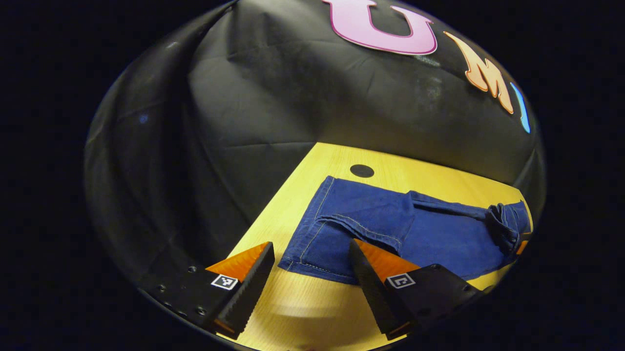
distance camera to point (x=319, y=262): 14.7 centimetres
measured depth of point (x=285, y=215): 22.0 centimetres
closer: point (x=410, y=197) or point (x=330, y=165): point (x=410, y=197)
point (x=407, y=109) observed depth: 31.0 centimetres
camera-to-point (x=234, y=165) distance: 49.3 centimetres
point (x=200, y=176) range from camera: 45.7 centimetres
3D distance between point (x=319, y=262) and point (x=407, y=109): 41.9 centimetres
